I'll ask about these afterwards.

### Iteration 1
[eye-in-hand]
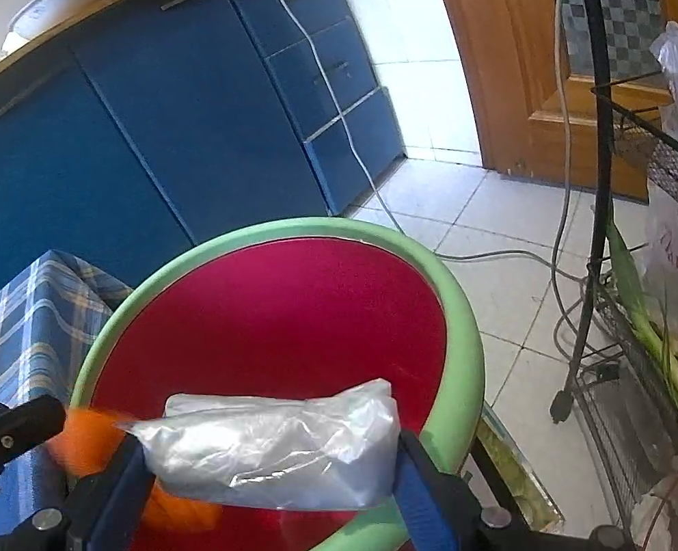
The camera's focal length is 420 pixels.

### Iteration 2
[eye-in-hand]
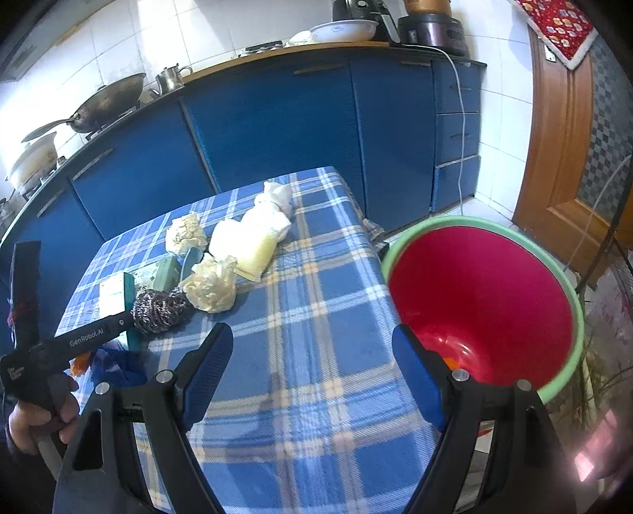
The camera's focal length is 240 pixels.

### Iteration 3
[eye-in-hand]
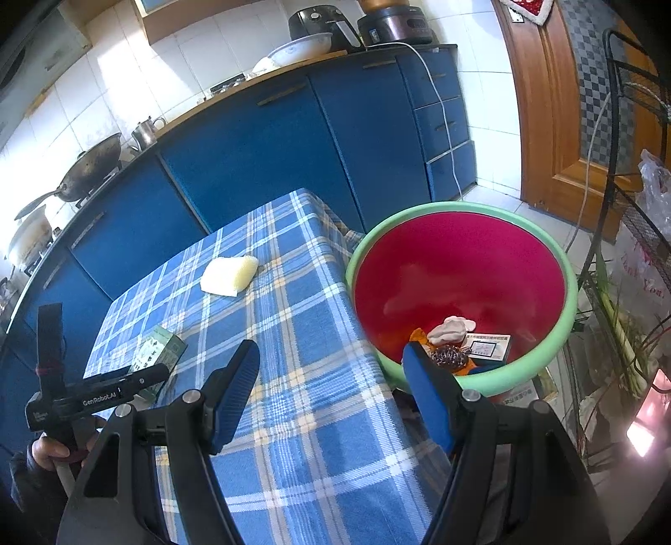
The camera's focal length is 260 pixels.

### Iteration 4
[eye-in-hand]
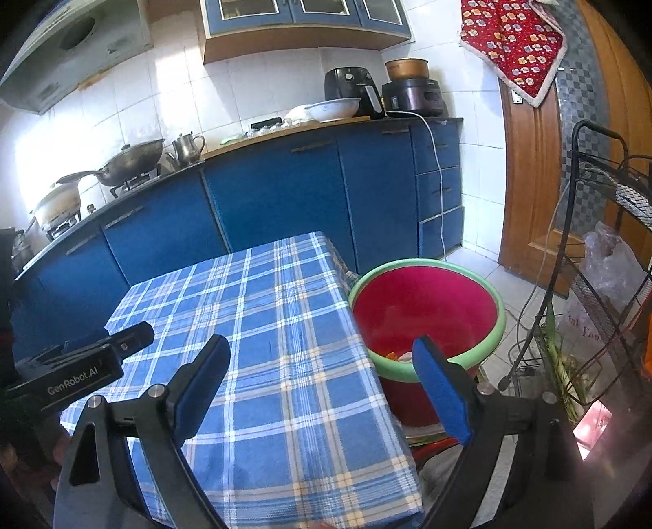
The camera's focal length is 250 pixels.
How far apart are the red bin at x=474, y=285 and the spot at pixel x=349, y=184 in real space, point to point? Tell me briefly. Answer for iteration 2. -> Looks like 22.7 inches.
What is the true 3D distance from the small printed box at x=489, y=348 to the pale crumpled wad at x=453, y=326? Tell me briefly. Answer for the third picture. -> It's about 2.9 inches.
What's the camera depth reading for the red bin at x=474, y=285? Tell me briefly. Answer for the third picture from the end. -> 12.2 inches from the camera.
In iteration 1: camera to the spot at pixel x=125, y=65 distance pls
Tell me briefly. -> Depth: 25.2 inches.
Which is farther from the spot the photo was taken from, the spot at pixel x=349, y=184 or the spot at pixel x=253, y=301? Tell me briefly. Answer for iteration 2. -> Farther: the spot at pixel x=349, y=184
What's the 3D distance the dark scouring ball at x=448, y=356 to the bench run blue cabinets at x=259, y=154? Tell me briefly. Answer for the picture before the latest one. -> About 26.0 inches, straight-line.
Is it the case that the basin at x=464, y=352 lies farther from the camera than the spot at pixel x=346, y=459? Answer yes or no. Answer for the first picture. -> Yes
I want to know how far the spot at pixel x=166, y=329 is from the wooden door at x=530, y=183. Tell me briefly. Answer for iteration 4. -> roughly 54.0 inches
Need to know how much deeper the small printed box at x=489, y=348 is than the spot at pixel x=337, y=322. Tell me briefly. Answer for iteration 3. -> The small printed box at x=489, y=348 is farther by 5.7 inches.
